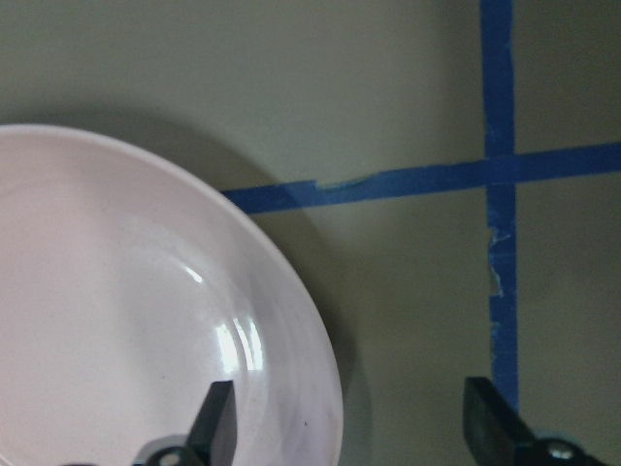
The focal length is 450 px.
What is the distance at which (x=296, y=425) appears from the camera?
0.183 m

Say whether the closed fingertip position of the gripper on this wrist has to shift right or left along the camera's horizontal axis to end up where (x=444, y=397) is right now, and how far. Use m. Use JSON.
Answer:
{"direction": "right", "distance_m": 0.039}

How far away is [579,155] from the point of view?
14.5 cm

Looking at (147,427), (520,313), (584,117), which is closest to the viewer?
(584,117)

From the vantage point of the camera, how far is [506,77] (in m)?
0.141

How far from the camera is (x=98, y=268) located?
0.555 feet

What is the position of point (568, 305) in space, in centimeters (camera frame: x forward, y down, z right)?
(16.0, 2.6, 9.0)

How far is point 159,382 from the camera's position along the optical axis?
18.1 cm

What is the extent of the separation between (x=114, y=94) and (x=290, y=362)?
0.381ft

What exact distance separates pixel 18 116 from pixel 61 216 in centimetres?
3.8

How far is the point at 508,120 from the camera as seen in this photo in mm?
144

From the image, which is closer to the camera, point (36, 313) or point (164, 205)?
point (164, 205)

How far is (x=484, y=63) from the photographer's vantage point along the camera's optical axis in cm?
14.0

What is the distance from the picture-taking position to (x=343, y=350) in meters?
0.173

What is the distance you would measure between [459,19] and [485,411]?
0.117 meters

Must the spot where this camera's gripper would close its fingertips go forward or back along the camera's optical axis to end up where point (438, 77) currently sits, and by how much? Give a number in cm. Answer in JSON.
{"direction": "back", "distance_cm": 1.8}

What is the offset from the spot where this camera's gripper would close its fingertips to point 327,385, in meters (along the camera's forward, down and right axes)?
(0.014, 0.001, -0.007)

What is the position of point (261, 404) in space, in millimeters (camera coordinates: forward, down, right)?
(181, 69, -21)

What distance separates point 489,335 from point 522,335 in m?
0.012

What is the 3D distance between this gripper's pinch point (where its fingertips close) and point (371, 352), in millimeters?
19

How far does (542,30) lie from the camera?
13.6cm

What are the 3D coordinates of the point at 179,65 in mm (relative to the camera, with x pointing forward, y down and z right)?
(148, -55, -45)

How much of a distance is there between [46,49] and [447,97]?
0.135 metres

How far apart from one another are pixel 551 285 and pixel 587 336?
0.025m

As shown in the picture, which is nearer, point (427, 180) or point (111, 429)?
point (427, 180)

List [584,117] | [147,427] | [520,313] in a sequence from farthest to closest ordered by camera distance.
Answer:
1. [147,427]
2. [520,313]
3. [584,117]

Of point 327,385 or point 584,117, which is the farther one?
point 327,385
